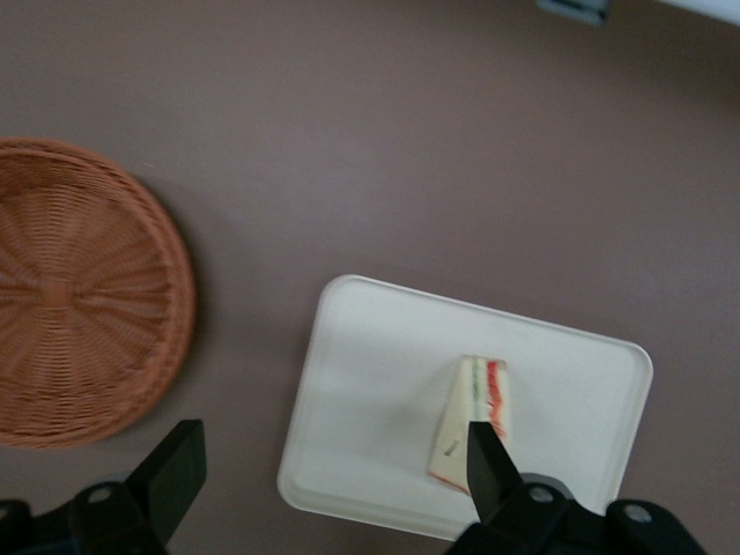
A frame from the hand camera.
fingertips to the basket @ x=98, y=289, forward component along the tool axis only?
In the pointing direction, the distance still to close between the jaws and the basket @ x=98, y=289 is 11.8 inches.
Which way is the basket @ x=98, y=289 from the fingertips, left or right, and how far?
Measured left/right from the fingertips, the basket @ x=98, y=289 sits 10.5 inches left.
